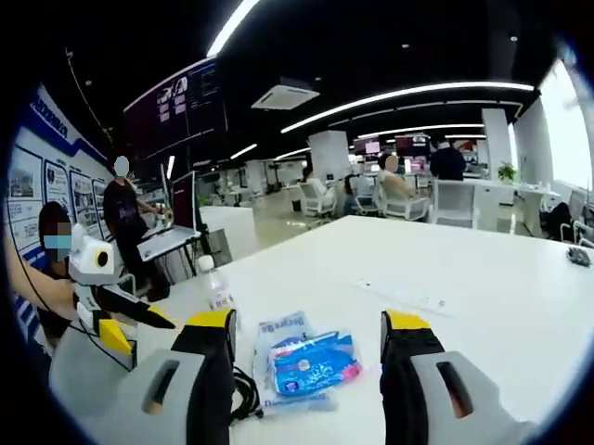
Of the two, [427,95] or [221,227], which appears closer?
[221,227]

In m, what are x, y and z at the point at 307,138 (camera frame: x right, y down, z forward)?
(0.046, -2.703, 5.633)

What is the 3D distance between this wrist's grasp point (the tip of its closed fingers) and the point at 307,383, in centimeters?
19.7

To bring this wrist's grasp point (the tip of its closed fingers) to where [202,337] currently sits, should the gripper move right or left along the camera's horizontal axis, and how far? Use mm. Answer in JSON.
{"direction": "left", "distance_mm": 57}

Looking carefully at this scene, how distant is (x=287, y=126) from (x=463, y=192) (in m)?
4.986

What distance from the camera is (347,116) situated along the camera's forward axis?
5.118 m

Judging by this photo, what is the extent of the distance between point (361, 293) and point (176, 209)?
88.1 centimetres

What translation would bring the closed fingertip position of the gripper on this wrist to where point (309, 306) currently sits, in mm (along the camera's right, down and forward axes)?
(-3, 136, 310)

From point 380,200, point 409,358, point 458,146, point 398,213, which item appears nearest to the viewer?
point 409,358

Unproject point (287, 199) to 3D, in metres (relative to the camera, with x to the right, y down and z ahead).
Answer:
(-0.529, -0.732, 5.439)

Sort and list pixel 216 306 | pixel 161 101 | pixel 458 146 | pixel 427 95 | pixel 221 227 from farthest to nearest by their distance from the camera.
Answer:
pixel 458 146, pixel 427 95, pixel 221 227, pixel 161 101, pixel 216 306

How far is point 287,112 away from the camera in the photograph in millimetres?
4374

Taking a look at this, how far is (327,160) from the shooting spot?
565.8cm

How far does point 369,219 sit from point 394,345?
41.93 inches

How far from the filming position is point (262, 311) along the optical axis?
0.439 meters

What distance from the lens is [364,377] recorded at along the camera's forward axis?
8.89 inches

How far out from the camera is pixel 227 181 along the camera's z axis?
5.388 metres

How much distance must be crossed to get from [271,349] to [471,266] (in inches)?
22.74

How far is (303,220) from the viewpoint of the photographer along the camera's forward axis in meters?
4.434

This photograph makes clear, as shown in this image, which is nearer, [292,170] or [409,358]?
[409,358]

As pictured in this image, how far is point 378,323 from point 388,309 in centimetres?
5.0

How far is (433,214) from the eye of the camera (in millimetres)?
1594

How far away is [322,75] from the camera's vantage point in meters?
2.572

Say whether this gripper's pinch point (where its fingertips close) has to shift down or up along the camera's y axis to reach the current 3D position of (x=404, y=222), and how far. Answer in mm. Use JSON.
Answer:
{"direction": "up", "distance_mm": 70}

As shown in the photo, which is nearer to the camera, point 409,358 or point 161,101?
point 409,358

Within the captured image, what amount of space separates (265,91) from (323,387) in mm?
3502

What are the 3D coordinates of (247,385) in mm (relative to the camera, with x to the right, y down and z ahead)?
(-95, 257, 226)
